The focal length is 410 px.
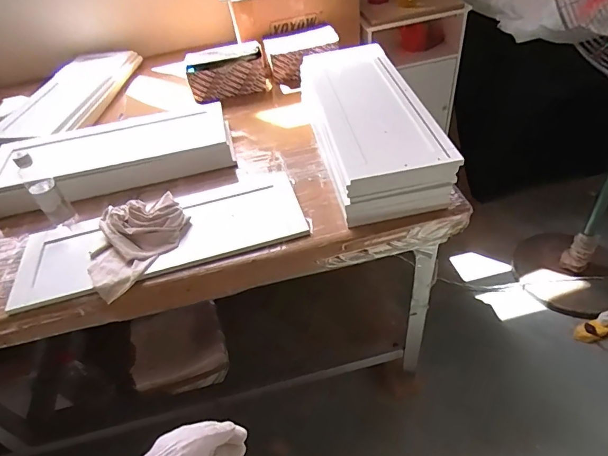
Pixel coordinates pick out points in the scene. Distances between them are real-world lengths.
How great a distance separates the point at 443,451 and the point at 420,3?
1591mm

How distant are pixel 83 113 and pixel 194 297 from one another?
2.786ft

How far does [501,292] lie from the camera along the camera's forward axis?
170.7cm

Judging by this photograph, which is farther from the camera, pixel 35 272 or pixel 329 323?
pixel 329 323

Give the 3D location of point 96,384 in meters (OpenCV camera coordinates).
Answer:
(-0.753, 0.570, 1.501)

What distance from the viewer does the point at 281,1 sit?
137.4 cm

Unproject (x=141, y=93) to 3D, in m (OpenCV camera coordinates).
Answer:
(-0.647, -0.533, 1.641)

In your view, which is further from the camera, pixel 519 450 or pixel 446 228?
pixel 519 450

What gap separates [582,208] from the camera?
176.6cm

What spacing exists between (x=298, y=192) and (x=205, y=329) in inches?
26.23

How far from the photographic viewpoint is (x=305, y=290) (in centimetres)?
163.8

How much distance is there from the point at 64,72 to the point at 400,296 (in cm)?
149.2

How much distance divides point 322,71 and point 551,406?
4.244 ft

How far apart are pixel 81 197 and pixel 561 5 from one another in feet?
4.864

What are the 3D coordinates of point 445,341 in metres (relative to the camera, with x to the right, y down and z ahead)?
(0.511, 0.410, 1.493)

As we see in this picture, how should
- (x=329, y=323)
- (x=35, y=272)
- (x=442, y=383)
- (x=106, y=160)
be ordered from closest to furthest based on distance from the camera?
(x=35, y=272) → (x=106, y=160) → (x=442, y=383) → (x=329, y=323)

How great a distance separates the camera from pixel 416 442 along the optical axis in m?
1.356

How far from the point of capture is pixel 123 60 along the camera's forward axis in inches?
58.35

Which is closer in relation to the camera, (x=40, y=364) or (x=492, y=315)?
(x=40, y=364)

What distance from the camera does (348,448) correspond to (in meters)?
1.330

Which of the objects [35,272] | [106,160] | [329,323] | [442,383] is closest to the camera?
[35,272]

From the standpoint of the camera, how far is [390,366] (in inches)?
52.47

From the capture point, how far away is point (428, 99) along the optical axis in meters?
1.795
